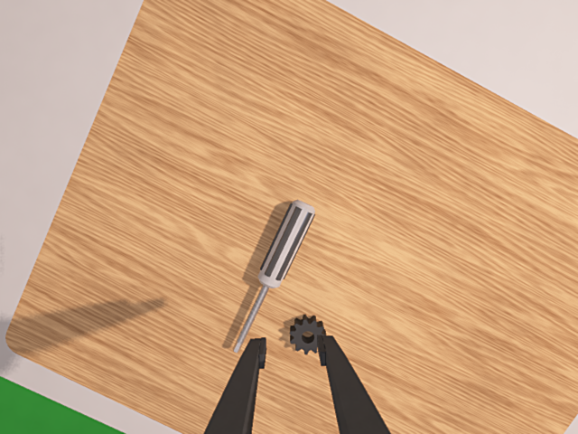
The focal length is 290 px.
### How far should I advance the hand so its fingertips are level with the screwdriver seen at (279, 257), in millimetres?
Approximately 109 millimetres.

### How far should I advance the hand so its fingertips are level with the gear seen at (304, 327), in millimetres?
Approximately 120 millimetres.

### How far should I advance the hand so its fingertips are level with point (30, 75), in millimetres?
Approximately 137 millimetres.

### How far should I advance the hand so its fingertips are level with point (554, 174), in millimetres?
Approximately 122 millimetres.

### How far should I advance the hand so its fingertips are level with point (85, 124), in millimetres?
Approximately 136 millimetres.

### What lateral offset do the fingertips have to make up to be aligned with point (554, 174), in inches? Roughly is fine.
Roughly 9 inches to the right for point (554, 174).

